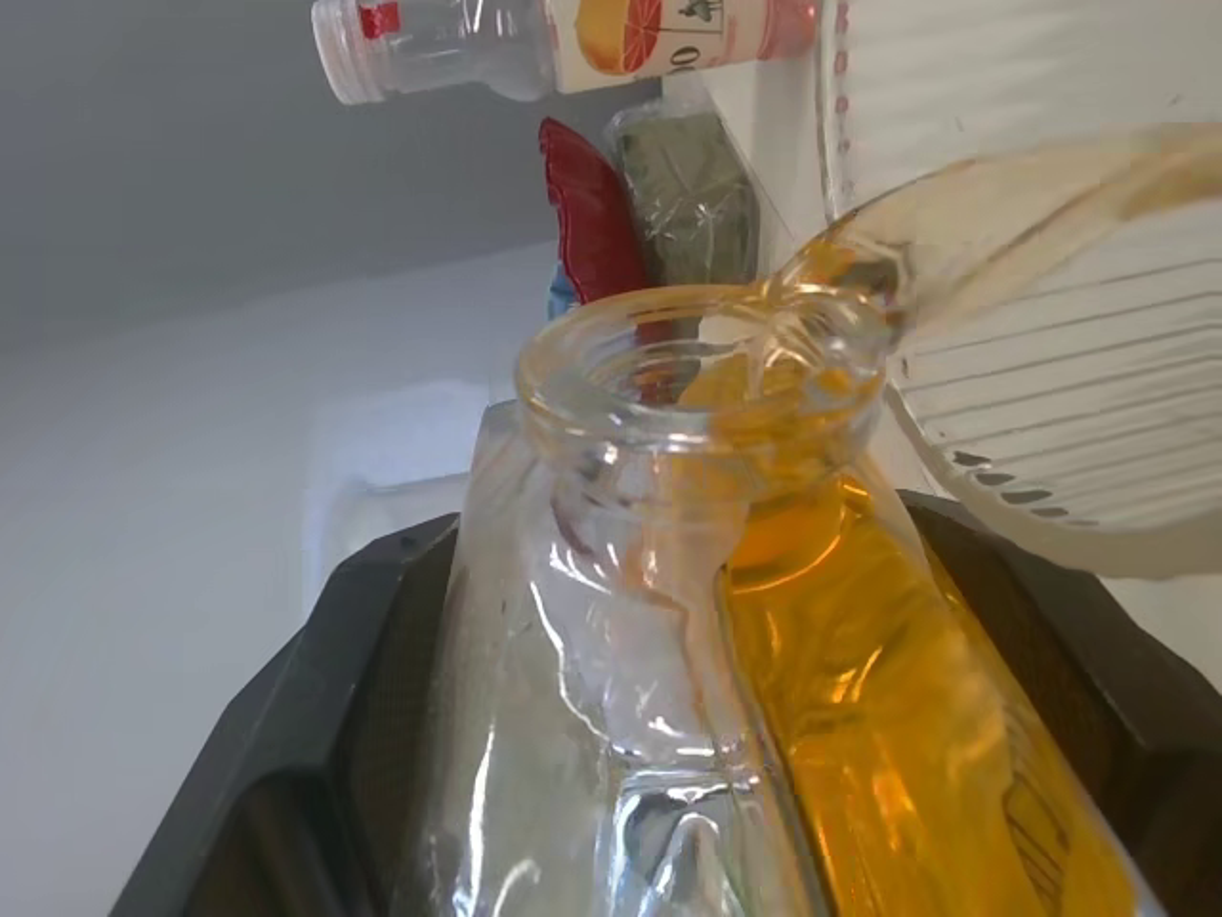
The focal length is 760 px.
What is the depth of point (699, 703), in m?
0.068
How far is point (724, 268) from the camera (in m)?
0.411
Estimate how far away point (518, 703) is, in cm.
6.9
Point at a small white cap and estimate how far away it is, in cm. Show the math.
Pixel: (350, 56)
Edge pixels: (319, 55), (381, 46)
Apparent size = √((381 - 319)² + (55 - 46)²) = 63 px
Actual size ≈ 2.5 cm
Distance = focal length · actual size / apparent size = 760 · 2.5 / 63 = 30.2 cm
